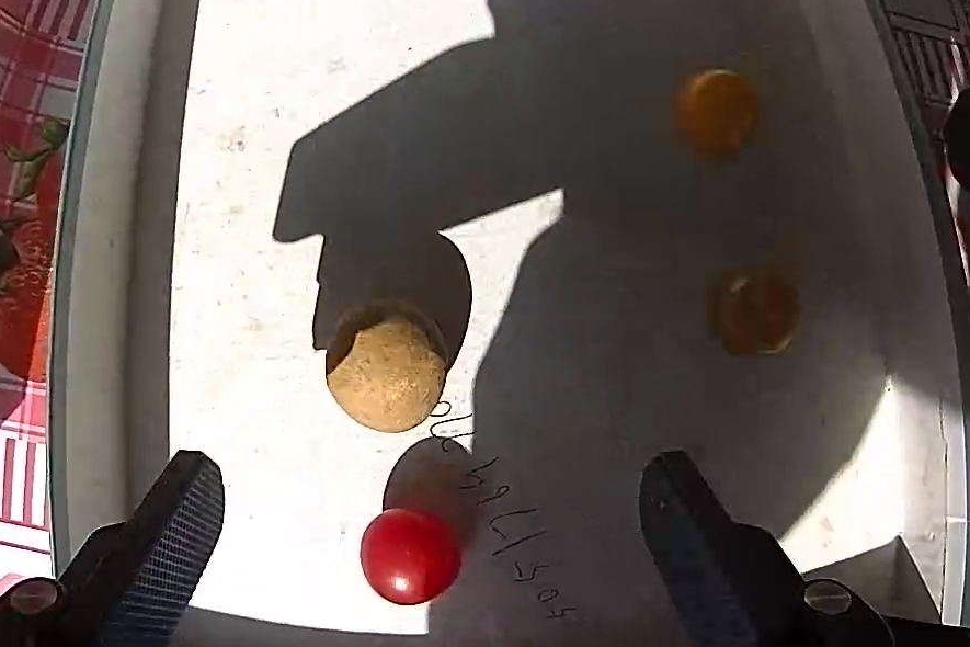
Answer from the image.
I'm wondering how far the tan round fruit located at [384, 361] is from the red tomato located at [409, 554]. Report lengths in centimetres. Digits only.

4.1

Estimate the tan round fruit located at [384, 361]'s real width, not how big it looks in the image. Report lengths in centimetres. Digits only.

2.6

